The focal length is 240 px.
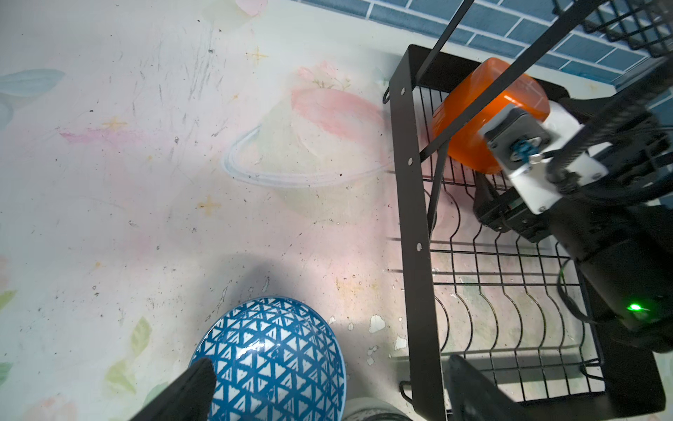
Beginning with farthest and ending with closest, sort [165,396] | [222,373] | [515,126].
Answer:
[222,373], [515,126], [165,396]

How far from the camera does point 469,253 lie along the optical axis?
322 mm

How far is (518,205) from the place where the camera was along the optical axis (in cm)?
21.4

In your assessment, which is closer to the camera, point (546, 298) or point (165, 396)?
point (165, 396)

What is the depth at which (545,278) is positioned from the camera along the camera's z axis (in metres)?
0.339

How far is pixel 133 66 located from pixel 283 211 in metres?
0.248

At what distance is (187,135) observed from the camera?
28.1 cm

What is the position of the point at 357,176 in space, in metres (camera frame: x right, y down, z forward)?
(0.038, -0.062, 0.319)

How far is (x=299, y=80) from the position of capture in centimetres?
33.8

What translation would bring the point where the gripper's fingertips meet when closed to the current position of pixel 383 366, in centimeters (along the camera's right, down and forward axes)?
(6.1, 9.7, 17.0)

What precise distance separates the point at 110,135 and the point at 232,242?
176 mm

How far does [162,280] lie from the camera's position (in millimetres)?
238

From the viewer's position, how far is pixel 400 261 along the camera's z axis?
299 mm

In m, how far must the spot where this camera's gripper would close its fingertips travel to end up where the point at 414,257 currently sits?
0.183

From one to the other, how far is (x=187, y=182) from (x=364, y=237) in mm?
216

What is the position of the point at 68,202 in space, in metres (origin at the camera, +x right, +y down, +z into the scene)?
(-0.261, -0.022, 0.236)

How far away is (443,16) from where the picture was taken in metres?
0.422

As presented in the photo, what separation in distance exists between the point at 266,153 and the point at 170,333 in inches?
8.20

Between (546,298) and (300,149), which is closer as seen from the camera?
(300,149)

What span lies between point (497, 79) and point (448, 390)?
0.639 ft

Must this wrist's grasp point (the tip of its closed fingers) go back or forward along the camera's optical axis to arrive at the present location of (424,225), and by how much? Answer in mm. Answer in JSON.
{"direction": "forward", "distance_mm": 145}

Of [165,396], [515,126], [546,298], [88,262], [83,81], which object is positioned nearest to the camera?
[165,396]

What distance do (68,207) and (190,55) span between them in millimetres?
219

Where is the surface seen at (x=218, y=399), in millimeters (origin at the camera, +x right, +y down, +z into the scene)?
(-87, 128, 186)

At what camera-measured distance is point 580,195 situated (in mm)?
174

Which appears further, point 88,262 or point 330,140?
point 330,140

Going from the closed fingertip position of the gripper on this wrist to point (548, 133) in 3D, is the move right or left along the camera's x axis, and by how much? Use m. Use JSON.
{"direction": "right", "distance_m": 0.155}
